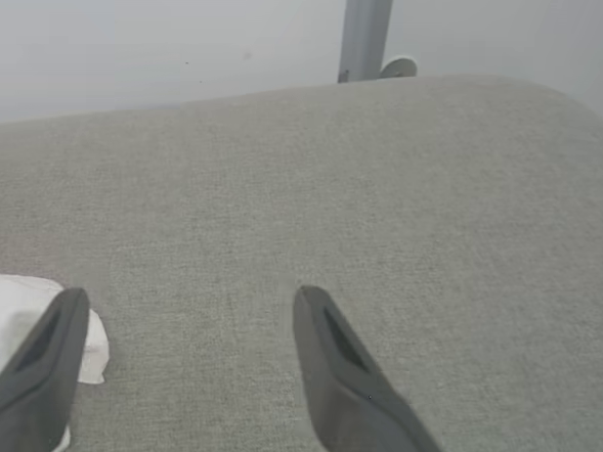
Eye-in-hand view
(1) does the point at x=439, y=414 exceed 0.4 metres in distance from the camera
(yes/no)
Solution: no
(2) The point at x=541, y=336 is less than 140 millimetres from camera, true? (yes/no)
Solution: no
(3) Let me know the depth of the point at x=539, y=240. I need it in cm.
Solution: approximately 30.9 centimetres
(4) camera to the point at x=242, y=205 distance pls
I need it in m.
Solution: approximately 0.305 metres
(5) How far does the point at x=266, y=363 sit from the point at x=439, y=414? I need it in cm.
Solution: approximately 7.3 centimetres
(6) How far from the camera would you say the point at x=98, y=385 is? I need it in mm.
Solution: approximately 216 millimetres
